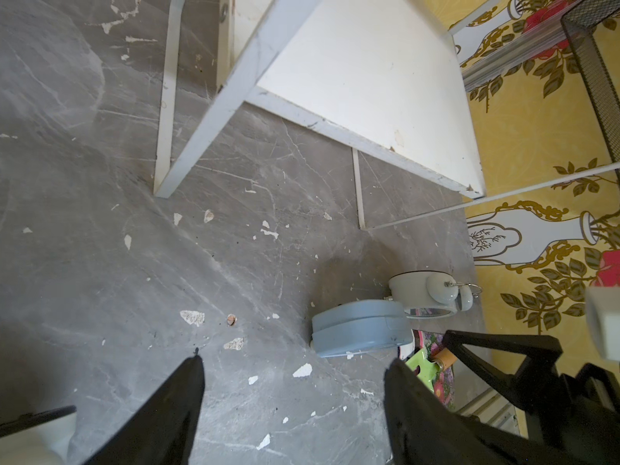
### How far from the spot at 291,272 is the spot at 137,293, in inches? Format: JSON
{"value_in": 6.2}

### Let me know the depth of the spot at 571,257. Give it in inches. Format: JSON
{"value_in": 24.0}

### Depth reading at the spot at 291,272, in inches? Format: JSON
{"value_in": 12.0}

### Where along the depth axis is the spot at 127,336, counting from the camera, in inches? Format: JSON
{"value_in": 7.5}

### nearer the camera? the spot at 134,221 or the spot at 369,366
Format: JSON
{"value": "spot at 134,221"}

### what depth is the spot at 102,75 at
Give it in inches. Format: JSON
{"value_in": 8.2}

